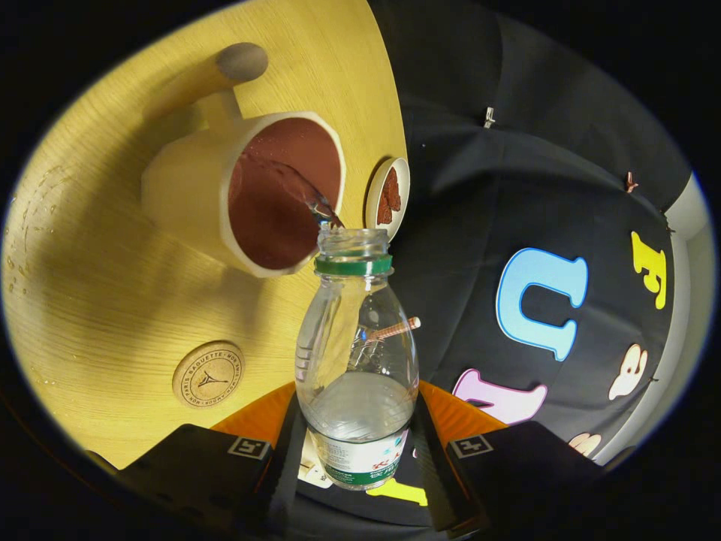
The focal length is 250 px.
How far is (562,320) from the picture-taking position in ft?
1.54

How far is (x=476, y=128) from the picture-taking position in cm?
66.8

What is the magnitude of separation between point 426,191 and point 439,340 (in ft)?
1.63

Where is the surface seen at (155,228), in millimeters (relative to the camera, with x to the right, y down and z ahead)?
(-151, -38, 132)

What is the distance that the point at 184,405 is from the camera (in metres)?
0.18

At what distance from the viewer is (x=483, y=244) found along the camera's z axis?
0.59 m

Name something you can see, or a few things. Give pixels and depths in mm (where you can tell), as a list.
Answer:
- clear plastic bottle [355, 361]
- small white dish [388, 198]: 473 mm
- round cork coaster [209, 374]: 213 mm
- cream cup [248, 191]
- wooden table [98, 285]

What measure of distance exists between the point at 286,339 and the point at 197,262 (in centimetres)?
21.5

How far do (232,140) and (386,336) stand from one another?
114mm

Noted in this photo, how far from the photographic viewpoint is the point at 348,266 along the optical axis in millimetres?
94

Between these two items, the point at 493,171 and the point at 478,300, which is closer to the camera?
the point at 478,300

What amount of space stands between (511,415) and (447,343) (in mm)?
300

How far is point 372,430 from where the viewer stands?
8.9 cm

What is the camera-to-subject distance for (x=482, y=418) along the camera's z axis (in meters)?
0.08

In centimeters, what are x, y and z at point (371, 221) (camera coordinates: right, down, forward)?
(1.9, -10.2, 43.4)

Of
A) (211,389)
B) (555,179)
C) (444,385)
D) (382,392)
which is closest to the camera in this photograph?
(382,392)

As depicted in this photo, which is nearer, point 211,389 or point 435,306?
point 211,389

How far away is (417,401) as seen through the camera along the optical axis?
10.7 cm
